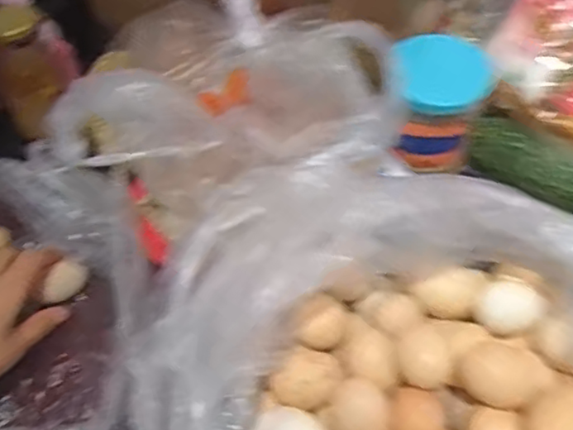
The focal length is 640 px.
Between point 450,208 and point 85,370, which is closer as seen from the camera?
point 450,208

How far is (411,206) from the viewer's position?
42.2 cm

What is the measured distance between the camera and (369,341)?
44.8 cm

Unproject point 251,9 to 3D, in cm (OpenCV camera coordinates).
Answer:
(-3.0, -17.7, 55.0)

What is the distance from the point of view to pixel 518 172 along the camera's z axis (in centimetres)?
57.0

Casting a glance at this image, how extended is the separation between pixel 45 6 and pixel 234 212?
344mm

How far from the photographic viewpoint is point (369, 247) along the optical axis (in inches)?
17.26

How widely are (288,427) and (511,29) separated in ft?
1.248

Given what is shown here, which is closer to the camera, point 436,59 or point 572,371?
point 572,371

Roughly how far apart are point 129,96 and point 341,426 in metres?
0.250

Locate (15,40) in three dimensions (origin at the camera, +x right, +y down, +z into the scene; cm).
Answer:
(-25.2, -16.2, 57.8)

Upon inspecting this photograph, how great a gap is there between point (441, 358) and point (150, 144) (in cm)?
23.2

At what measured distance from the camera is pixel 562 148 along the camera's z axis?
1.829 ft

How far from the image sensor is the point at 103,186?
0.495 metres

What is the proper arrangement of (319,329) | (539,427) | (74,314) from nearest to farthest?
(539,427) < (319,329) < (74,314)

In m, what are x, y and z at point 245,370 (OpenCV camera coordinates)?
(-0.026, 0.098, 0.403)

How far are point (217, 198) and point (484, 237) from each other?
0.193m

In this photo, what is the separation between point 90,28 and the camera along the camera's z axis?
64.4 centimetres

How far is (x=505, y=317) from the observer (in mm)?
463

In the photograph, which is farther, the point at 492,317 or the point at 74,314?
the point at 74,314

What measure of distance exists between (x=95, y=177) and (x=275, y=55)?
17.2 centimetres

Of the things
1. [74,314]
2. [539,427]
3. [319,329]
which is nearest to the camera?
[539,427]

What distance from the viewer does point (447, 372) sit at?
1.357ft
